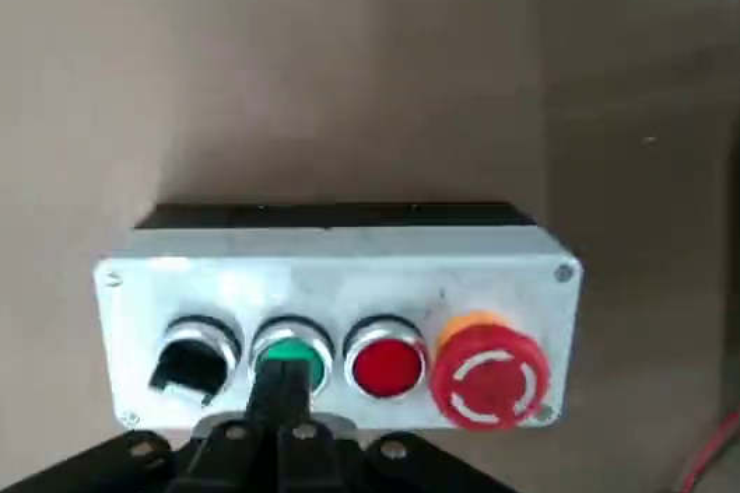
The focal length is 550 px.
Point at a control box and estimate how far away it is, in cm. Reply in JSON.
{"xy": [427, 315], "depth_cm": 18.9}
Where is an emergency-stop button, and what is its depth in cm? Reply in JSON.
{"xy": [491, 371], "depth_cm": 17.4}
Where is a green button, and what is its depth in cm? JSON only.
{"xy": [295, 348], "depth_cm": 18.5}
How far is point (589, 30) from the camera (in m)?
0.23
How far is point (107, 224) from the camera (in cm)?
25.2
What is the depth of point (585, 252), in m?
0.26
